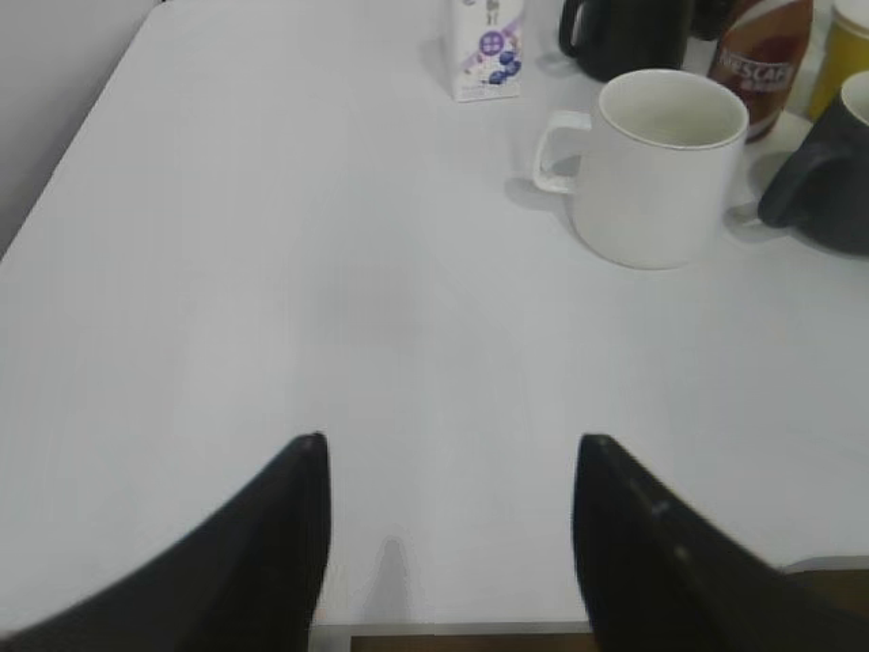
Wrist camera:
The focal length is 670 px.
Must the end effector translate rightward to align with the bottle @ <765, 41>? yes
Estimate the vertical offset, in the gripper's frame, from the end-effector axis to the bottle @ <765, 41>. The gripper should go 0.07m up.
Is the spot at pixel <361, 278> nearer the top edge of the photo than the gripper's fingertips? Yes.
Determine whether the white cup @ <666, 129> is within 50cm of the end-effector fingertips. yes
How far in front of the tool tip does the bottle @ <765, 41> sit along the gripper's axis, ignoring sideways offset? About 0.38m along the axis.
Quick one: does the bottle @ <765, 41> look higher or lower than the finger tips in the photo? In the photo, the bottle @ <765, 41> appears higher than the finger tips.
